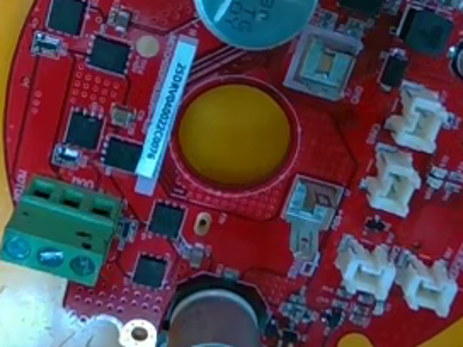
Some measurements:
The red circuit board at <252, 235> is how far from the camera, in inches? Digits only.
5
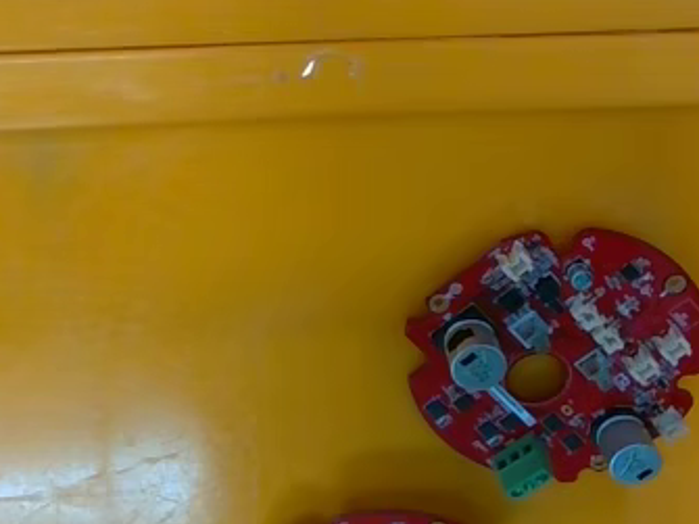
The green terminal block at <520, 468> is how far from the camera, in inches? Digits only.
10
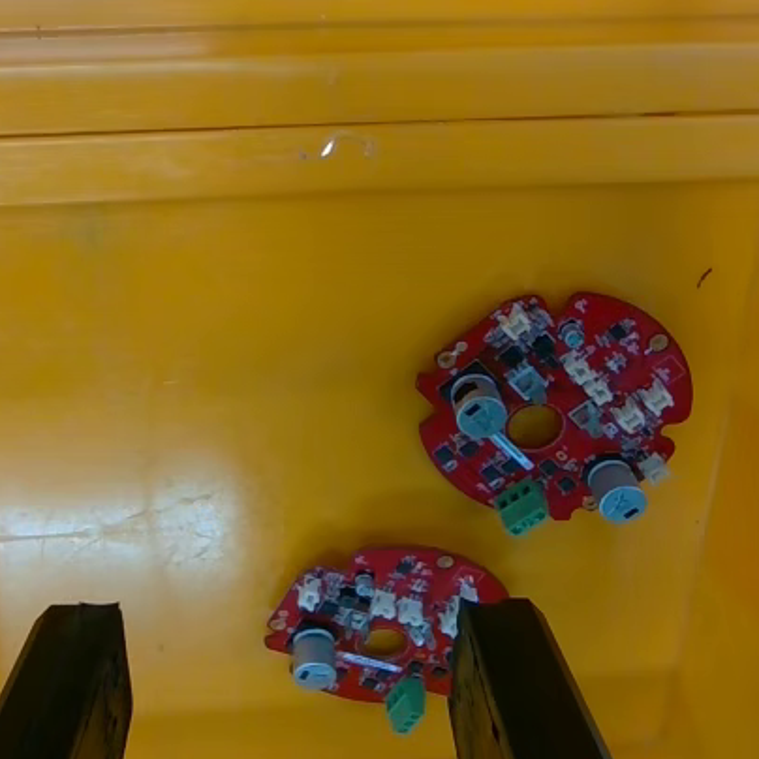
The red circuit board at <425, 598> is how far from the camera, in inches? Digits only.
11
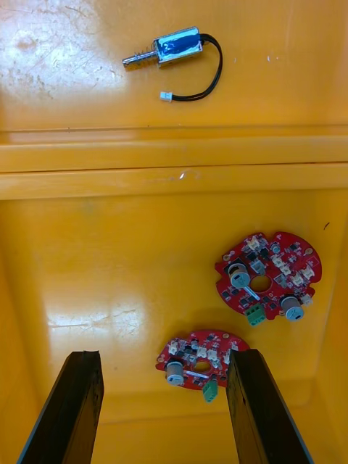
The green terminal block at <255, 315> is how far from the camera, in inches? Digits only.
10
